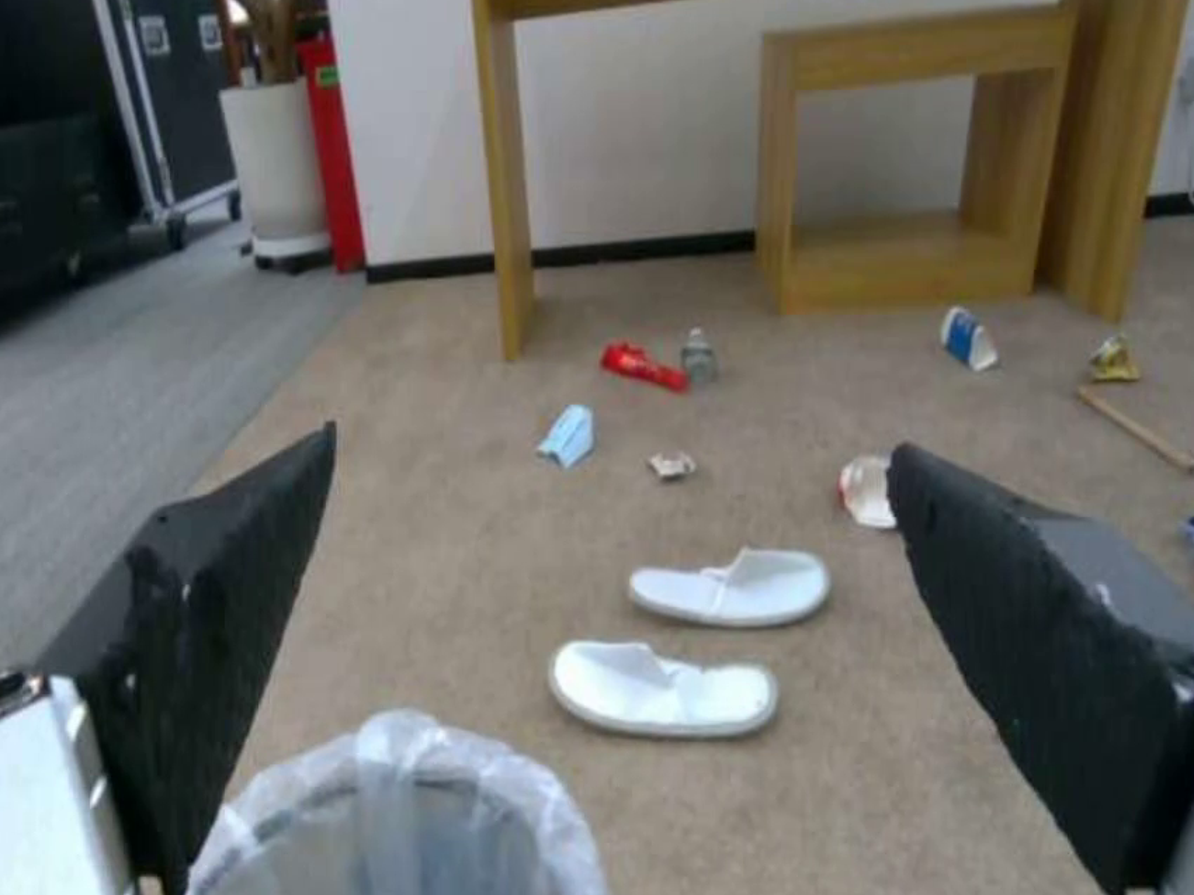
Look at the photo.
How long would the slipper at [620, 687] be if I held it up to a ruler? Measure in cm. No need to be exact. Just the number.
26

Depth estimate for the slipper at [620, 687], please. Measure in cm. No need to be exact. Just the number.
79

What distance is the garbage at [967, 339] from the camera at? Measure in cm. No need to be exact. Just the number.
134

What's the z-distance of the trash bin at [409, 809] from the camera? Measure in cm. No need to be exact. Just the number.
42

